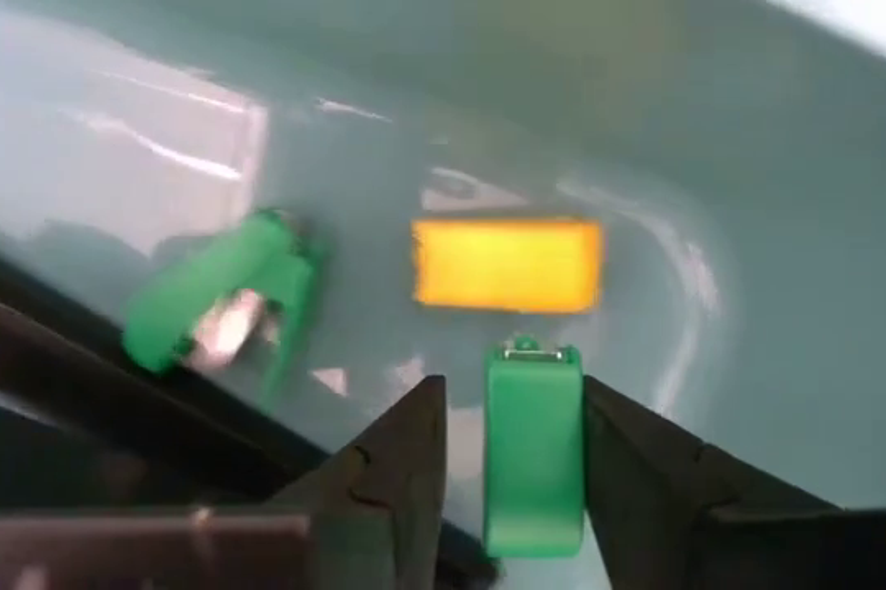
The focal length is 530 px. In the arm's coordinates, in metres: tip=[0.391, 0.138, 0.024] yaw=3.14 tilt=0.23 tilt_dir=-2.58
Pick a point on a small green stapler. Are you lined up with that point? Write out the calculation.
Small green stapler: at (532, 443)
Where the gripper would land: (504, 393)
Gap right in the picture ~ -0.001 m
Gap up in the picture ~ -0.001 m
Picture right, in the arm's axes = (cos(yaw), sin(yaw)) = (cos(3.14), sin(3.14)) = (-1.000, 0.002)
Picture up, in the arm's axes = (-sin(yaw), cos(yaw)) = (-0.002, -1.000)
Move = gap right * picture right + gap up * picture up = -0.001 * (-1.000, 0.002) + (-0.001) * (-0.002, -1.000) = (0.001, 0.001) m
New position = tip + move = (0.391, 0.138) + (0.001, 0.001) = (0.392, 0.139) m
Length of the move = sqrt(0.001**2 + 0.001**2) = 0.001 m
Lined up (within 0.02 m)? 0.001 < 0.02, so yes
